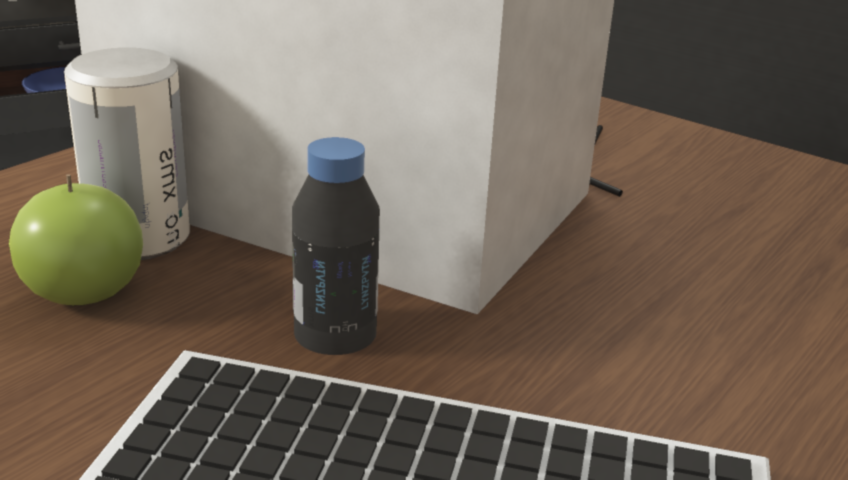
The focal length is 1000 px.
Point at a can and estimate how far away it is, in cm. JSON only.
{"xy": [132, 137], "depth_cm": 59.4}
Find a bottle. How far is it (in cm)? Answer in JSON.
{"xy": [335, 251], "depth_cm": 52.3}
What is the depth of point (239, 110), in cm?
62.1
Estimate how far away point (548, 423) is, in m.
0.483
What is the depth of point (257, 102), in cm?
61.2
